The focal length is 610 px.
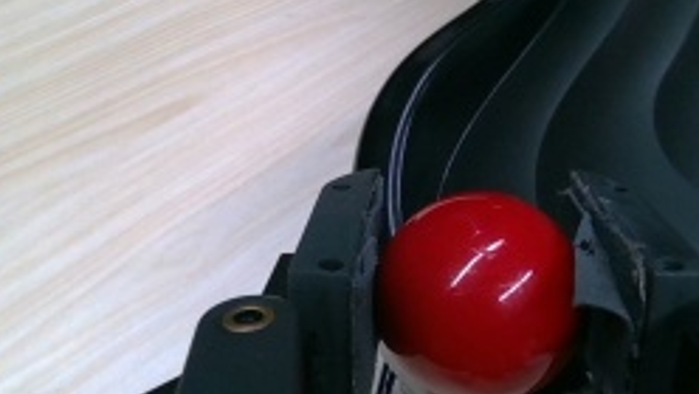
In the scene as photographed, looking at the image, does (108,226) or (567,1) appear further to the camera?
(108,226)

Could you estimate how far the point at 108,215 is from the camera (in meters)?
0.253

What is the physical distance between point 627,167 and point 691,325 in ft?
0.322

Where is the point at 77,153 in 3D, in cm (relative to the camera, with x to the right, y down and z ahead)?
(-11.1, -1.8, 26.7)

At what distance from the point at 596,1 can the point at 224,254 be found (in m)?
0.162

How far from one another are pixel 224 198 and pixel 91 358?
7.5cm

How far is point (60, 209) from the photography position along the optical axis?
0.254 m

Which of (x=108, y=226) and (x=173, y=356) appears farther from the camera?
(x=108, y=226)

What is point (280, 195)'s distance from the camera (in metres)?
0.257

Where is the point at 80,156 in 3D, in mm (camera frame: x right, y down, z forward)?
(-109, -17, 266)

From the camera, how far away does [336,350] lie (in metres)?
0.077

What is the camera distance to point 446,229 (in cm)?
9.3

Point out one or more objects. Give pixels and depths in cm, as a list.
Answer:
- red ball [477,294]: 8.7 cm

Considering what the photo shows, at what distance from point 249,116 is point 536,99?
14.4 cm

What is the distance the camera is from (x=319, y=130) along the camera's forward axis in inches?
10.67

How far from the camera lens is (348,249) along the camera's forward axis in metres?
0.082

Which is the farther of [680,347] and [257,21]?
[257,21]

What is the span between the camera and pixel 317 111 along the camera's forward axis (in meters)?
0.276
